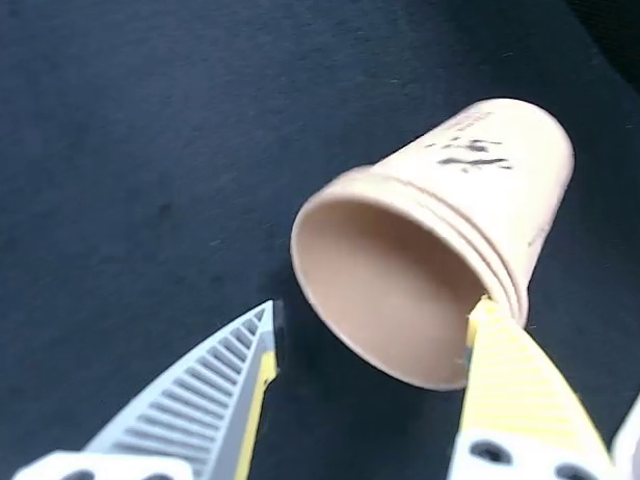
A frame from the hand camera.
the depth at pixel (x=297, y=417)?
7 inches.
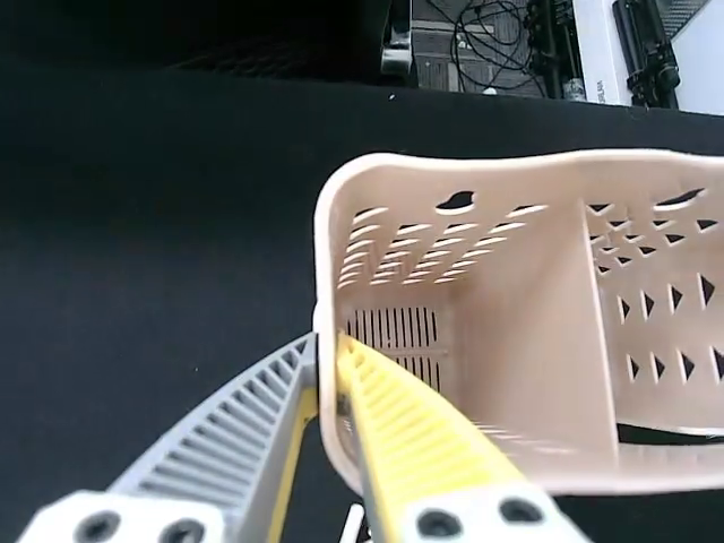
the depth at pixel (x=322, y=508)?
10 inches.
